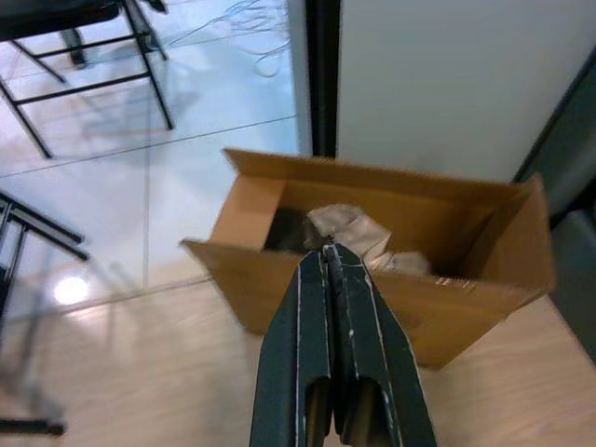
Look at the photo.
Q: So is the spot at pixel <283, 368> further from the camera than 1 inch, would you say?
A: Yes
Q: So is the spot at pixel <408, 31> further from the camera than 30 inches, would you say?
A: No
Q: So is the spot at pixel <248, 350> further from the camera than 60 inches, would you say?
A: No
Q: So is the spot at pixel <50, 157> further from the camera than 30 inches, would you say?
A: Yes
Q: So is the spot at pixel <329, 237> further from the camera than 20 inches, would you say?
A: Yes
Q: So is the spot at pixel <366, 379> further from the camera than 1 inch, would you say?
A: Yes
